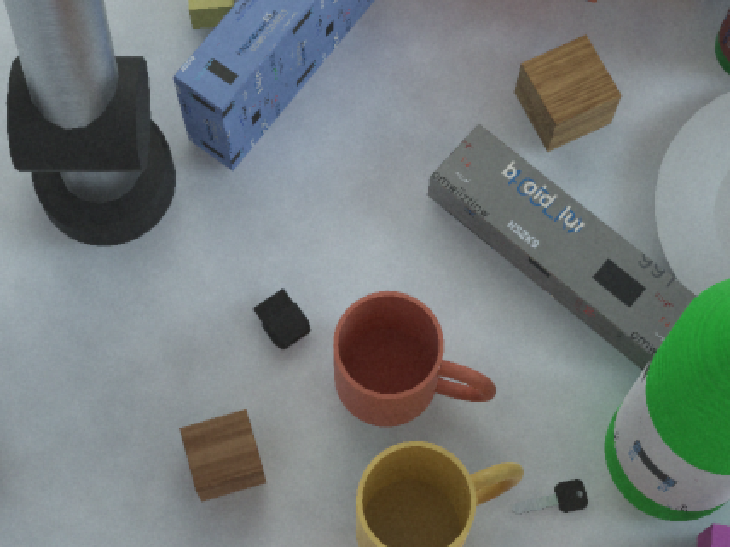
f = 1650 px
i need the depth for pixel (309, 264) 1087 millimetres
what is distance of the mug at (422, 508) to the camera 1035 millimetres
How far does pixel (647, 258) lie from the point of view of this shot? 1050 millimetres
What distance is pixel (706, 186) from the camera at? 1098 millimetres
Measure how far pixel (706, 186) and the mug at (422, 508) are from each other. 287 millimetres
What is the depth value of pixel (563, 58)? 1079 millimetres
